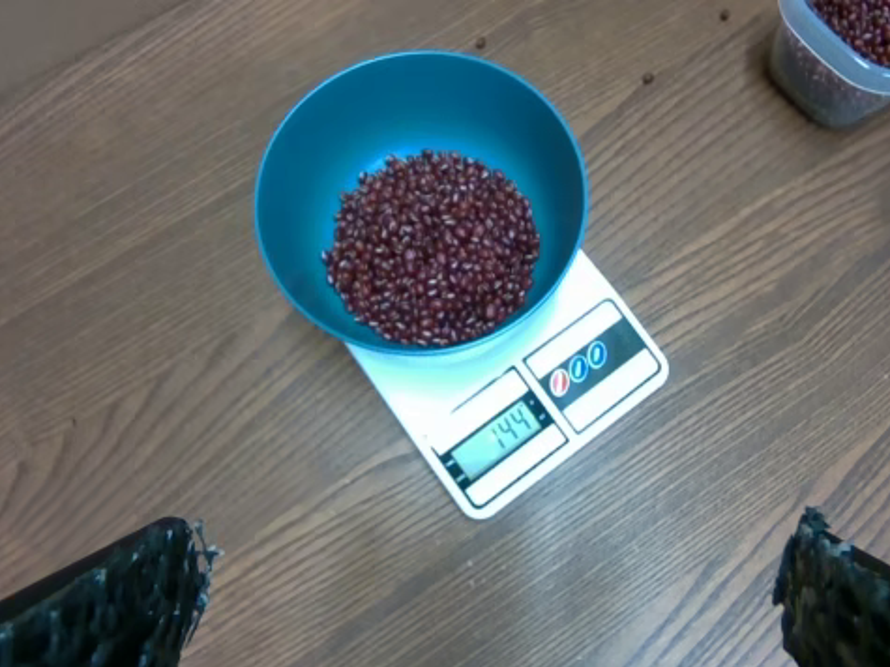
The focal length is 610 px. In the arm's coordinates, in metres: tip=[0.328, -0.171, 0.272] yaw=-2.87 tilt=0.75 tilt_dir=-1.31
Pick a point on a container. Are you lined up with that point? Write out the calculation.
Container: at (842, 87)
Spot straight below the gripper: (488, 530)
Error right in the image ≈ 0.220 m
Error up in the image ≈ 0.268 m
Image right, in the arm's axes = (cos(yaw), sin(yaw)) = (cos(-2.87), sin(-2.87)) = (-0.963, -0.268)
Image up, in the arm's axes = (-sin(yaw), cos(yaw)) = (0.268, -0.963)
Move = error right × image right + error up × image up = 0.220 × (-0.963, -0.268) + 0.268 × (0.268, -0.963) = (-0.140, -0.317) m
Goal = tip + move = (0.328, -0.171) + (-0.140, -0.317) = (0.188, -0.488) m
Distance to move = √((-0.140)² + (-0.317)²) = 0.347 m
Lined up (within 0.02 m)? 0.347 ≥ 0.02, so no
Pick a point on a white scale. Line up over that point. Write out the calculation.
White scale: at (504, 403)
Spot straight below the gripper: (488, 530)
Error right in the image ≈ 0.009 m
Error up in the image ≈ 0.071 m
Image right, in the arm's axes = (cos(yaw), sin(yaw)) = (cos(-2.87), sin(-2.87)) = (-0.963, -0.268)
Image up, in the arm's axes = (-sin(yaw), cos(yaw)) = (0.268, -0.963)
Move = error right × image right + error up × image up = 0.009 × (-0.963, -0.268) + 0.071 × (0.268, -0.963) = (0.010, -0.071) m
Goal = tip + move = (0.328, -0.171) + (0.010, -0.071) = (0.338, -0.242) m
Distance to move = √(0.010² + (-0.071)²) = 0.072 m
Already lined up (within 0.02 m)? 0.072 ≥ 0.02, so no
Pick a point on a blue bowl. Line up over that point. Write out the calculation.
Blue bowl: at (413, 102)
Spot straight below the gripper: (488, 530)
Error right in the image ≈ -0.046 m
Error up in the image ≈ 0.235 m
Image right, in the arm's axes = (cos(yaw), sin(yaw)) = (cos(-2.87), sin(-2.87)) = (-0.963, -0.268)
Image up, in the arm's axes = (-sin(yaw), cos(yaw)) = (0.268, -0.963)
Move = error right × image right + error up × image up = -0.046 × (-0.963, -0.268) + 0.235 × (0.268, -0.963) = (0.107, -0.214) m
Goal = tip + move = (0.328, -0.171) + (0.107, -0.214) = (0.435, -0.385) m
Distance to move = √(0.107² + (-0.214)²) = 0.239 m
Already lined up (within 0.02 m)? 0.239 ≥ 0.02, so no
